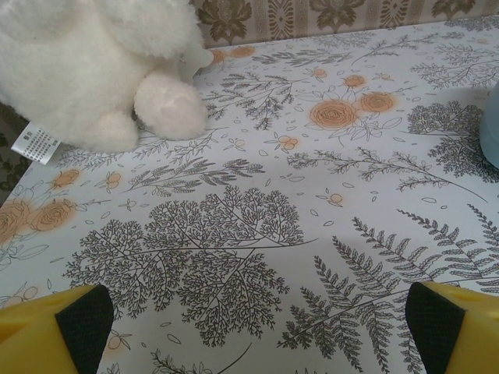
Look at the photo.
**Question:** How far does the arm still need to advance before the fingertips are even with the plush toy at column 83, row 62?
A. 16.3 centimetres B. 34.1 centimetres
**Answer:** A.

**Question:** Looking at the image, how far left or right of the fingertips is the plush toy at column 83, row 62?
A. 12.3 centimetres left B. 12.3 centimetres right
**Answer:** A.

